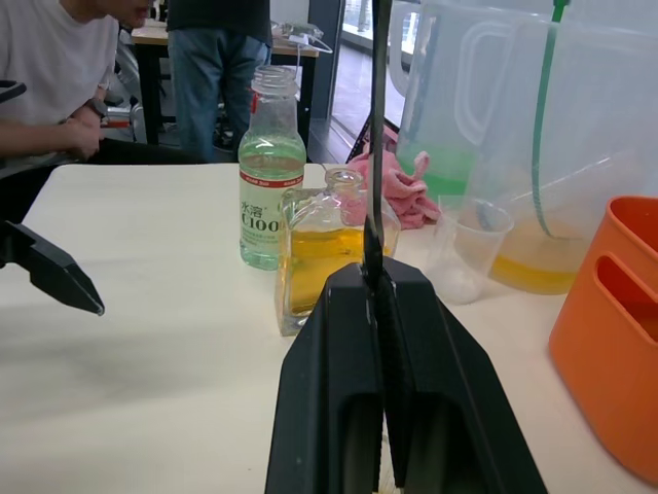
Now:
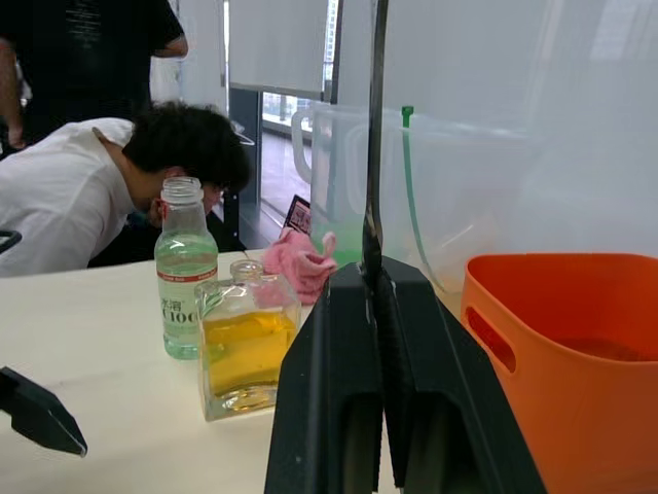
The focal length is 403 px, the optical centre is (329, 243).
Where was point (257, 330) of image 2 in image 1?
[347, 249]
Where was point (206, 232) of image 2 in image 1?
[296, 133]
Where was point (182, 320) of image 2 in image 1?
[262, 228]
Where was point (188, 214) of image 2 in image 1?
[279, 110]
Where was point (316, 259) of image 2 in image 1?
[405, 180]
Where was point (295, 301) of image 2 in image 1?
[393, 221]
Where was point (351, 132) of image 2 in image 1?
[469, 31]
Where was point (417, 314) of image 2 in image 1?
on the gripper
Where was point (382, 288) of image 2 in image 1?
on the gripper
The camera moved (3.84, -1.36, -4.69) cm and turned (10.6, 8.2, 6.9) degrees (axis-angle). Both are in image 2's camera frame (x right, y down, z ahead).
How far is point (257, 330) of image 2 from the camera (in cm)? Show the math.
In image 1: (347, 249)
Lens distortion: small
Corrected for the turn = (347, 249) rotated by (-10.6, -8.2, -6.9) degrees = (294, 326)
Parallax in x = 294 - 257 = 37 px
Pixels from centre = 294 - 329 = -35 px
Depth = (focal length * move right - pixels from centre * move ahead) / parallax = (403 * 3.84 - (-35) * (-4.69)) / 37 = (1547.52 - 164.15) / 37 = 1383.37 / 37 = 37.4 cm
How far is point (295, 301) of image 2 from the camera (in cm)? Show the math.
In image 1: (393, 221)
Lens distortion: small
Corrected for the turn = (393, 221) rotated by (-10.6, -8.2, -6.9) degrees = (336, 292)
Parallax in x = 336 - 295 = 41 px
Pixels from centre = 336 - 329 = 7 px
Depth = (focal length * move right - pixels from centre * move ahead) / parallax = (403 * 3.84 - 7 * (-4.69)) / 41 = (1547.52 - (-32.83)) / 41 = 1580.35 / 41 = 38.5 cm
